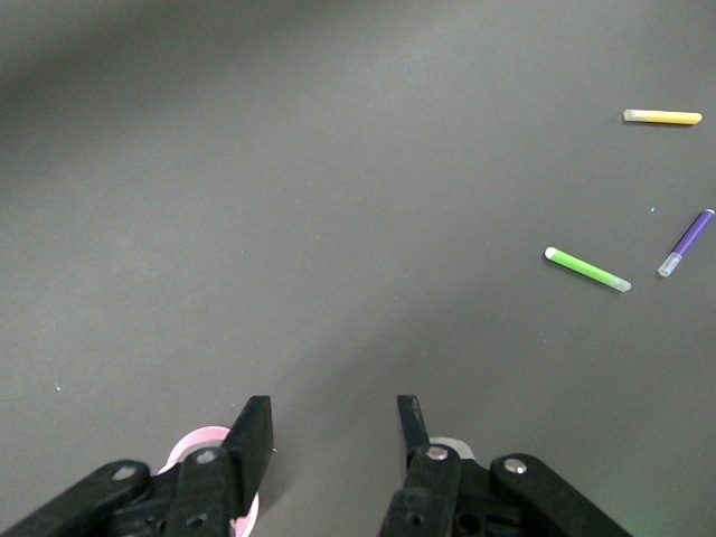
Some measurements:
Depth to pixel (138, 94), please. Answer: Roughly 17.9 in.
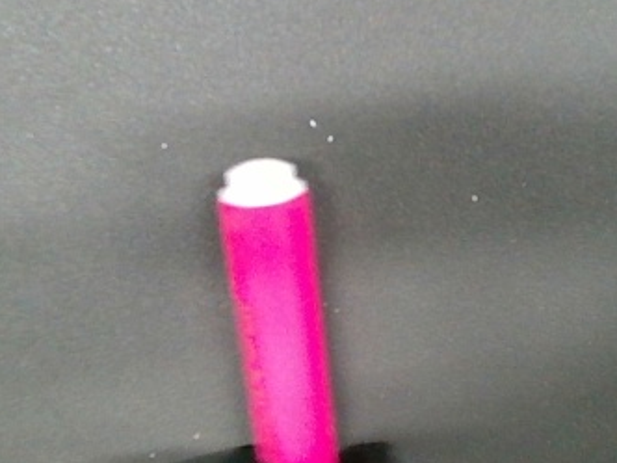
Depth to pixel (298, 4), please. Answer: Roughly 4.9 in.
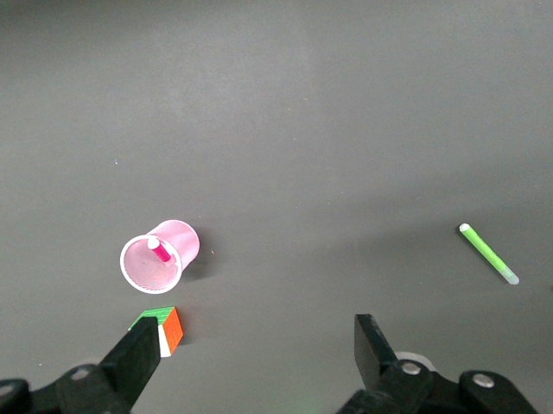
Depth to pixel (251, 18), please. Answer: Roughly 18.5 in.
